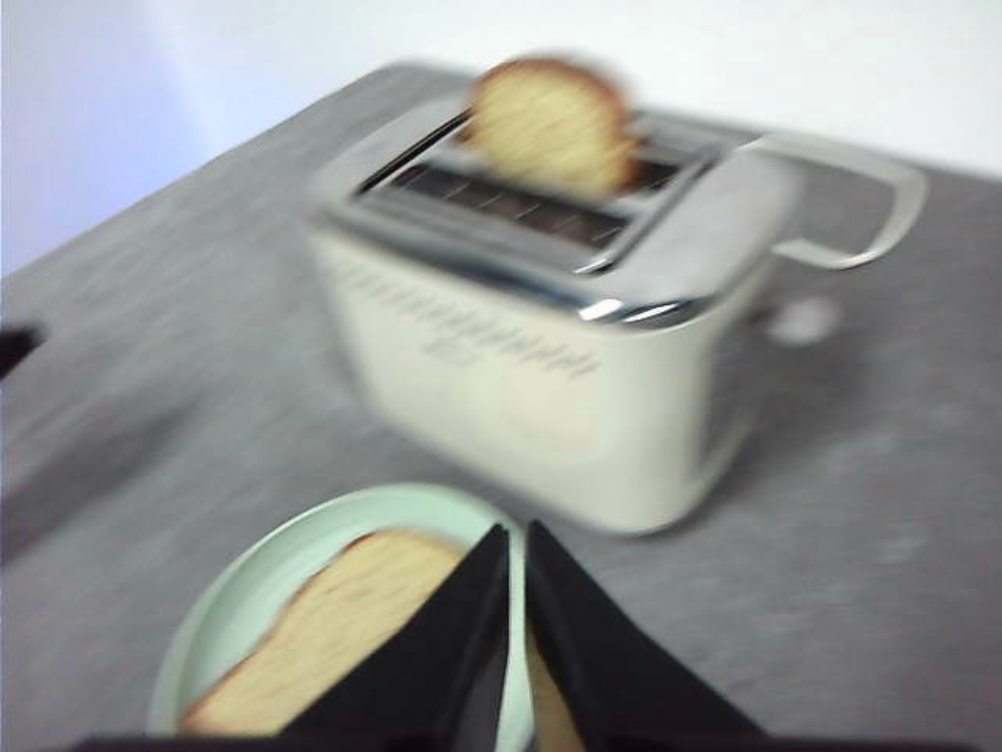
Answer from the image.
- Express the location of the toaster relative to the camera as a 3D vector in inches, with the axes being x right, y down, z forward.
= (0.8, -0.6, 12.4)
- From the gripper camera's point of view, where exactly is the bread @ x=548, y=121? Please answer with x, y, z in inches using the axes x right, y down, z forward.
= (0.7, -5.1, 14.4)
